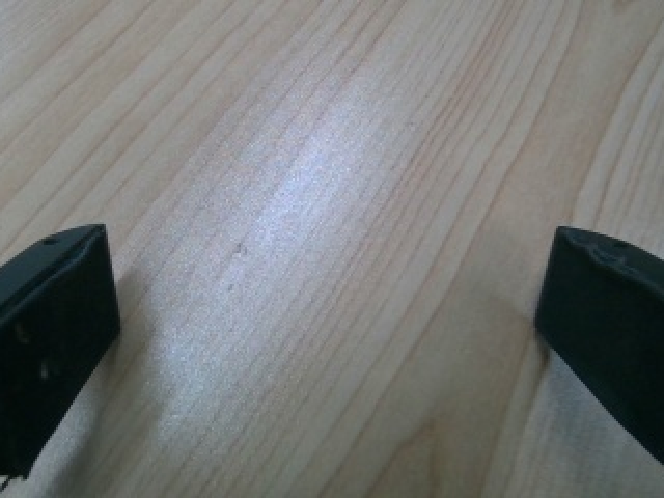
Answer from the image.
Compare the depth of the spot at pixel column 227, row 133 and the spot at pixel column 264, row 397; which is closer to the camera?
The spot at pixel column 264, row 397.

